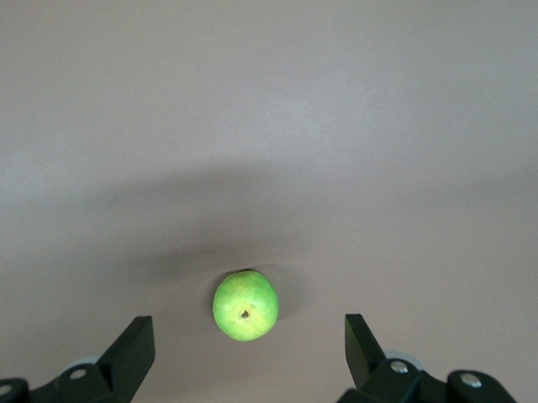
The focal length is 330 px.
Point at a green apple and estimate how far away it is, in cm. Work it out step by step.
Location: (245, 302)
Endpoints: (230, 276), (260, 336)
Span in the image = √((260 − 230)² + (336 − 276)²) = 67 px
True span ≈ 7.8 cm
Depth = focal length × true span / span in the image = 330 × 7.8 / 67 = 38.4 cm
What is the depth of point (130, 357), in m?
0.12
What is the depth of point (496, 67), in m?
0.41
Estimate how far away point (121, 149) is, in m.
0.40
